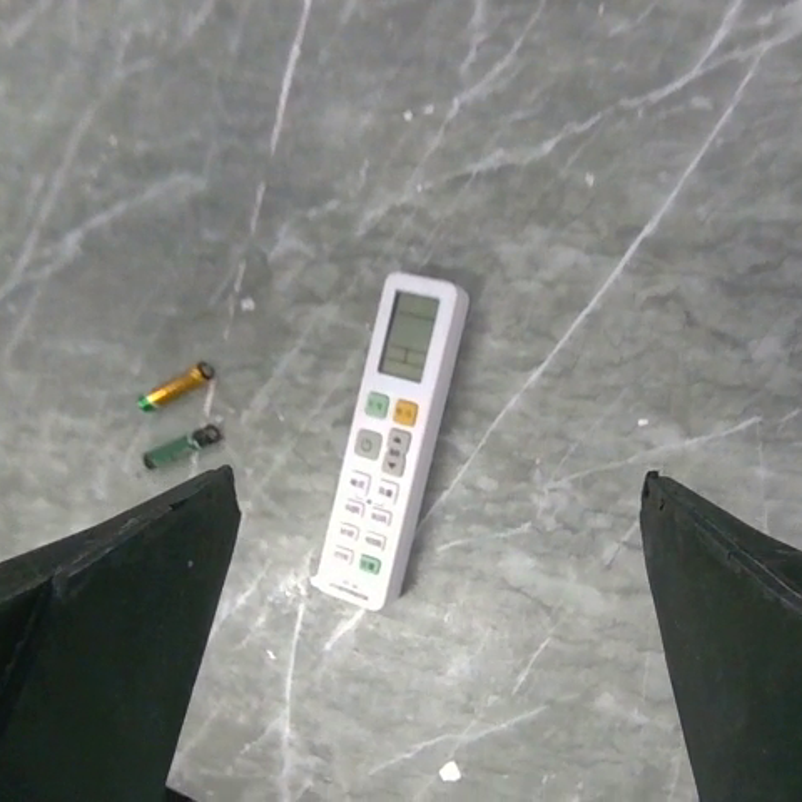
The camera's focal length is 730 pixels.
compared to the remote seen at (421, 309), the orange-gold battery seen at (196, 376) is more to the left in this shot.
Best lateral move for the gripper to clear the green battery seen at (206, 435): right.
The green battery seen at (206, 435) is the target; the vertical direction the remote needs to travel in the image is down.
